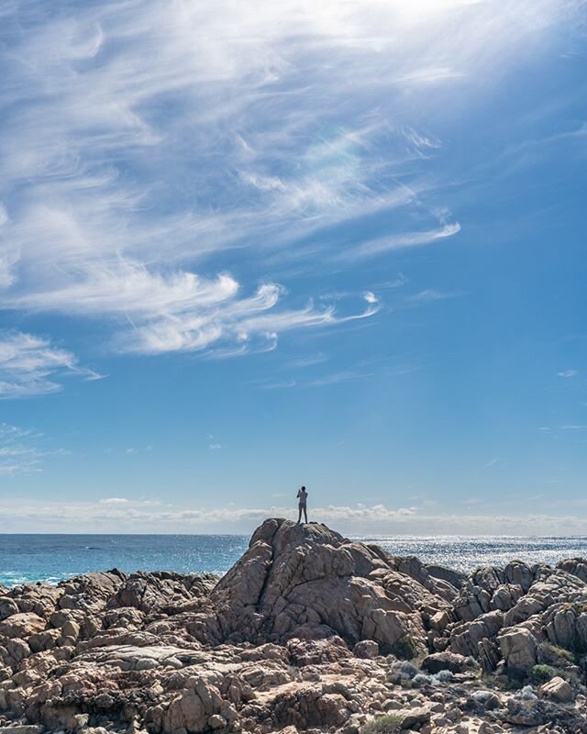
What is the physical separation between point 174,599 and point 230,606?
503cm

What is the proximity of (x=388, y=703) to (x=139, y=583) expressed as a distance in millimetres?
17924

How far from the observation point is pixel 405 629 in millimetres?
32438

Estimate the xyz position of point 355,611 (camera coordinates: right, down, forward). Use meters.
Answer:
(3.01, 11.90, 33.62)

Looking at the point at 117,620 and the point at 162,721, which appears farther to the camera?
the point at 117,620

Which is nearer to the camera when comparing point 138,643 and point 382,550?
point 138,643

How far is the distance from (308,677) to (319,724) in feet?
10.7

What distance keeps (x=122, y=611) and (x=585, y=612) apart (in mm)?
21987

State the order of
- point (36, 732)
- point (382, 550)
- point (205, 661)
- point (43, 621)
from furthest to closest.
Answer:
point (382, 550)
point (43, 621)
point (205, 661)
point (36, 732)

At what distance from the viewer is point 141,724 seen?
24109 millimetres

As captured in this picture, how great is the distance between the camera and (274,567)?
36781 mm

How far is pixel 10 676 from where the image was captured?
28.3 metres

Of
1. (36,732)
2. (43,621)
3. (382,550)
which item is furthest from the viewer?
(382,550)

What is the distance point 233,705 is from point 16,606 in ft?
51.2

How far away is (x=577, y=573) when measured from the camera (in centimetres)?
3866

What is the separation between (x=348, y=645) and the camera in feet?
104

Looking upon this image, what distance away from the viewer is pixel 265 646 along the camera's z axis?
3053 centimetres

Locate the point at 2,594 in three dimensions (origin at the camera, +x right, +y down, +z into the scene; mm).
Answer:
(-16031, 12547, 38031)

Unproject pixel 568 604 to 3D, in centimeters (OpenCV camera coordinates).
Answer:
(1232, 1063, 3098)

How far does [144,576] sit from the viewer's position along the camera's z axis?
4053cm

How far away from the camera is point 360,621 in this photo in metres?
33.2

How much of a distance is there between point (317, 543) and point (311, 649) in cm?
776
